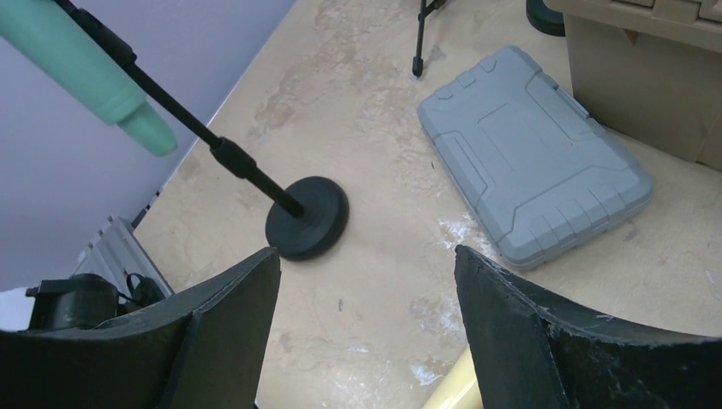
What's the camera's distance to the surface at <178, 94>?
Around 0.660 m.
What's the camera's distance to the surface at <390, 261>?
Around 0.384 m.
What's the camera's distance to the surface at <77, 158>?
Around 0.597 m.
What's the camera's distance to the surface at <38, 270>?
Around 0.627 m.
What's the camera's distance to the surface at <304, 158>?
Around 0.503 m.
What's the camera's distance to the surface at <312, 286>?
Around 0.417 m.
